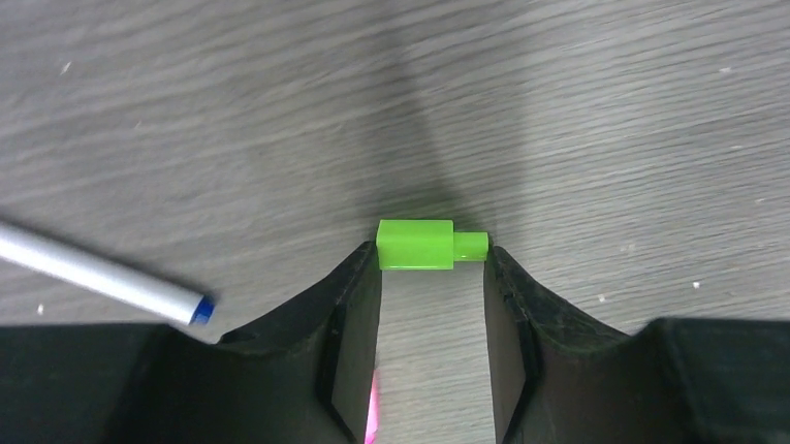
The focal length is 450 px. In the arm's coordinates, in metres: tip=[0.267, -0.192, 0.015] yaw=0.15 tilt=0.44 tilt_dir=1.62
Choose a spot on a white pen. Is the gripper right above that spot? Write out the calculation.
White pen: pixel (28, 250)
Spot straight below the gripper: (430, 252)
Error right in the picture ≈ -0.131 m
Error up in the picture ≈ 0.004 m
Picture right, in the arm's axes = (cos(yaw), sin(yaw)) = (cos(0.15), sin(0.15)) = (0.989, 0.149)
Picture up, in the arm's axes = (-sin(yaw), cos(yaw)) = (-0.149, 0.989)
Move = error right × picture right + error up × picture up = -0.131 × (0.989, 0.149) + 0.004 × (-0.149, 0.989) = (-0.130, -0.016) m
New position = tip + move = (0.267, -0.192) + (-0.130, -0.016) = (0.137, -0.208) m
Distance to move = √((-0.130)² + (-0.016)²) = 0.131 m
Lined up (within 0.02 m)? 0.131 ≥ 0.02, so no
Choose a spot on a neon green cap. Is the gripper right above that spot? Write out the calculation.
Neon green cap: pixel (420, 245)
Spot straight below the gripper: (430, 252)
Error right in the picture ≈ -0.003 m
Error up in the picture ≈ 0.008 m
Picture right, in the arm's axes = (cos(yaw), sin(yaw)) = (cos(0.15), sin(0.15)) = (0.989, 0.149)
Picture up, in the arm's axes = (-sin(yaw), cos(yaw)) = (-0.149, 0.989)
Move = error right × picture right + error up × picture up = -0.003 × (0.989, 0.149) + 0.008 × (-0.149, 0.989) = (-0.004, 0.007) m
New position = tip + move = (0.267, -0.192) + (-0.004, 0.007) = (0.263, -0.185) m
Distance to move = √((-0.004)² + 0.007²) = 0.008 m
Lined up (within 0.02 m)? 0.008 < 0.02, so yes
